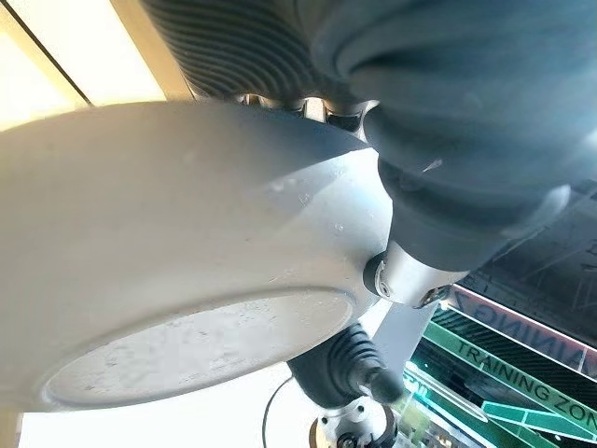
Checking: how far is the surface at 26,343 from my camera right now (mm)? around 78 millimeters
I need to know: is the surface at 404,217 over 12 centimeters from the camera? no
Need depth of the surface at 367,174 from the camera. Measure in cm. around 10.1 centimeters
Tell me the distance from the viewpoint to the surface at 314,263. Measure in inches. around 4.2 inches
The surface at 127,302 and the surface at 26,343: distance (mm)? around 30 millimeters
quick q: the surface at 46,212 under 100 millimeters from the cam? yes
